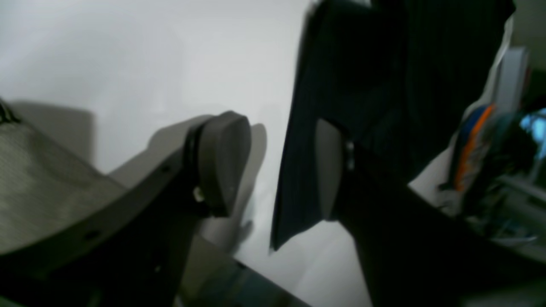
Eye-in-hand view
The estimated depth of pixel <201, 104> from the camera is 4.5 in.
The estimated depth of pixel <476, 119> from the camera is 15.5 in.
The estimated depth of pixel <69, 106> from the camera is 3.3 in.
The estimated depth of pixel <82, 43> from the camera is 3.1 in.
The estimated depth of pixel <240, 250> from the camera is 6.4 in.
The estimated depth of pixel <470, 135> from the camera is 15.5 in.
